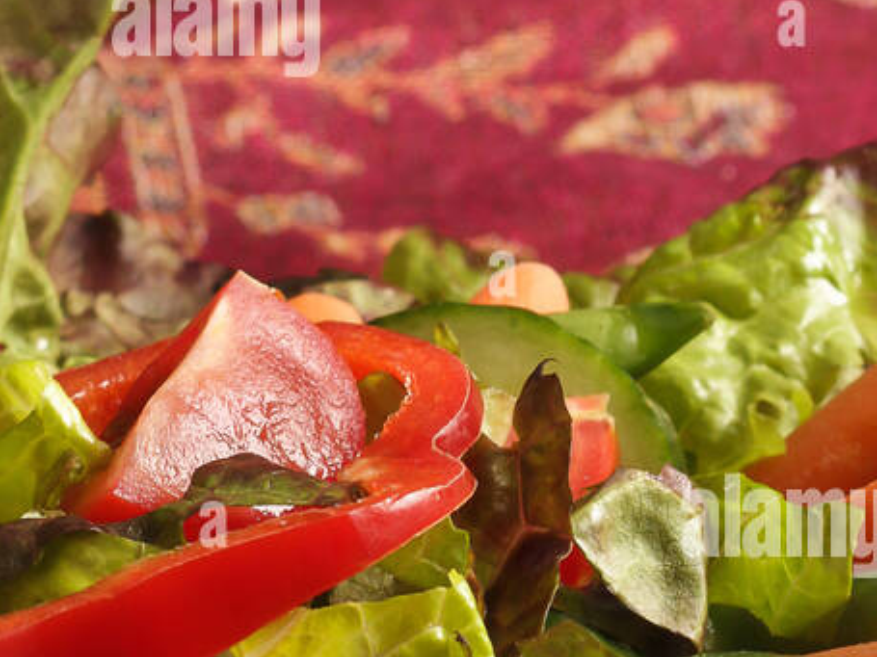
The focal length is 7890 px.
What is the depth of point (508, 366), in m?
0.941
